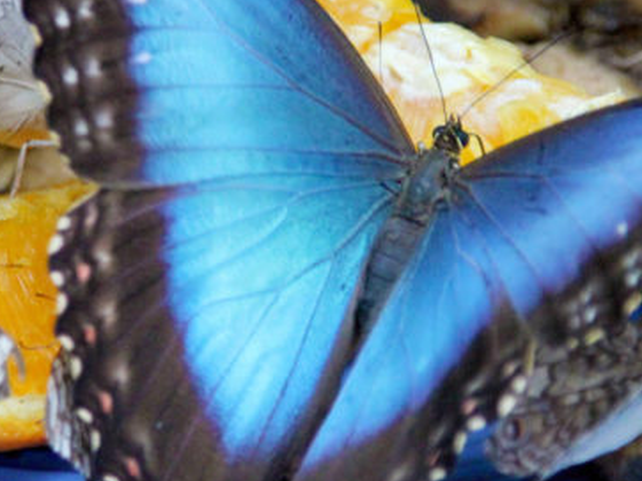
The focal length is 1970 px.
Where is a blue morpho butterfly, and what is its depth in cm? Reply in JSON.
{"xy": [318, 226], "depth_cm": 31.9}
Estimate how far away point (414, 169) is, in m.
0.317
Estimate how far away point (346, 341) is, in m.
0.311
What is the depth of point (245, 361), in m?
0.311
